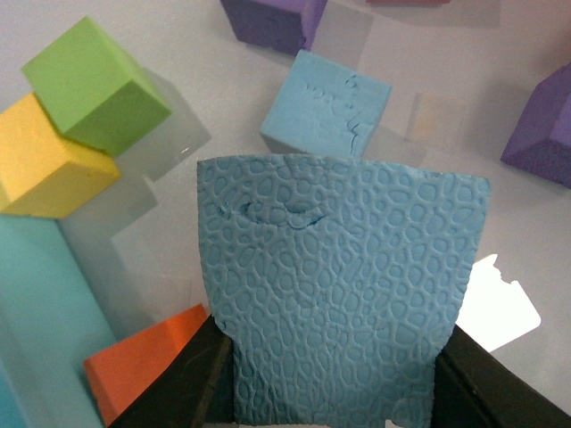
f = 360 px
Input: Which of the spot at (406,145) or the spot at (376,231) is the shorter distance from the camera? Format: JSON
Output: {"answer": "spot at (376,231)"}
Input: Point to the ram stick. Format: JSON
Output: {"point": null}
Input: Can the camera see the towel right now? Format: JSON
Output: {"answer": false}
Input: is there a yellow cube here
Format: JSON
Output: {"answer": true}
Input: What's the distance to the green cube from the camera position in mm? Roughly is fine. Format: JSON
Output: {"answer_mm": 233}
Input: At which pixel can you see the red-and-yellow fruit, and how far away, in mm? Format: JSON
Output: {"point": null, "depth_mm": null}
Input: Point to the held blue block. Format: JSON
Output: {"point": [344, 284]}
Input: how far is the spot at (335,412) from the spot at (525,16) in real life
I need it in mm. Roughly is fine. Format: JSON
Output: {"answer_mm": 319}
